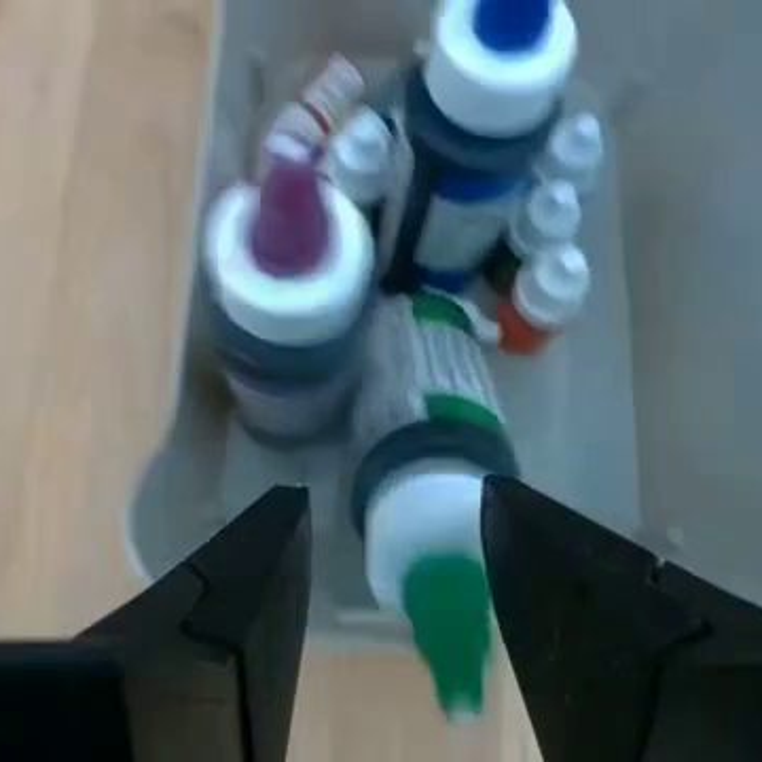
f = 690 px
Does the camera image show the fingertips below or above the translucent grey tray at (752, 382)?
Below.

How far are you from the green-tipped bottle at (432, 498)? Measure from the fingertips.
1.1 centimetres.

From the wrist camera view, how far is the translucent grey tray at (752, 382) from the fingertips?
10.6 centimetres.

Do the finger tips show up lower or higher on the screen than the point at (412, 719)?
Higher.

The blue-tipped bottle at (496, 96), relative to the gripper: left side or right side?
Right.

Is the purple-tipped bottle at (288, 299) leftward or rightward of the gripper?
Left.

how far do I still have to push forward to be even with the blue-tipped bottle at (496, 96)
4.6 centimetres.

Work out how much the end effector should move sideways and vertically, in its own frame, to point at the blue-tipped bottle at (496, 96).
2.0 centimetres right; 6.1 centimetres up.

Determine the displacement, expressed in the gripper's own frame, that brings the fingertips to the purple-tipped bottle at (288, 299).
1.8 centimetres left; 2.8 centimetres up; 1.7 centimetres forward.

